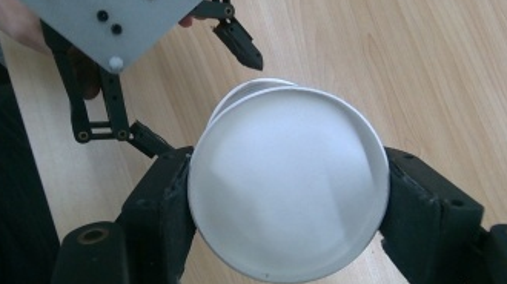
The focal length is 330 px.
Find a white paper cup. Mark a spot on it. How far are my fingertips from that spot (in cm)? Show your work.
Where the fingertips would meet: pixel (280, 177), depth ~ 11.2 cm
White paper cup: pixel (288, 183), depth ~ 9.0 cm
Forward = object depth - fingertip depth = 9.0 - 11.2 = -2.2 cm
Right of the fingertips ~ 0.0 cm
Down from the fingertips ~ 0.0 cm
Distance = sqrt(forward**2 + right**2 + down**2) = sqrt((-2.2)**2 + 0.0**2 + 0.0**2) = 2.2 cm
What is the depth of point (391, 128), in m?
0.360
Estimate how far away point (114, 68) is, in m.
0.140
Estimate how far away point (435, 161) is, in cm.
35.8
